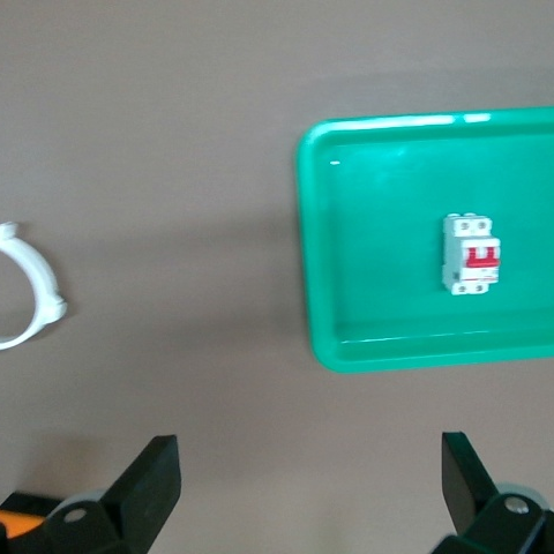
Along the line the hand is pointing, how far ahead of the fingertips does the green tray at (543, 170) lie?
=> 0.323 m.
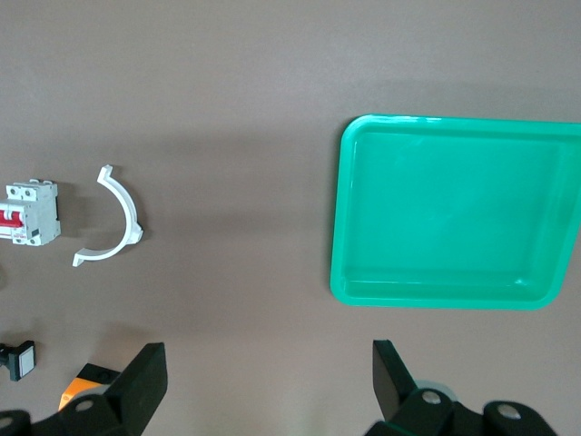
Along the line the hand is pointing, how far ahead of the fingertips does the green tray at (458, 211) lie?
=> 0.329 m.
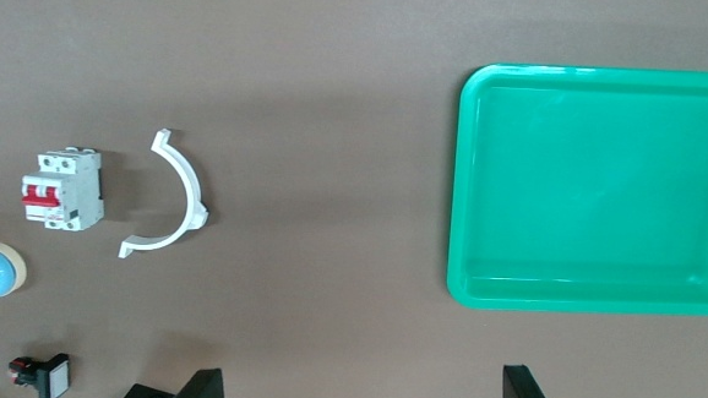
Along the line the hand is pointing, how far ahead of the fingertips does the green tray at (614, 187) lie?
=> 0.356 m.
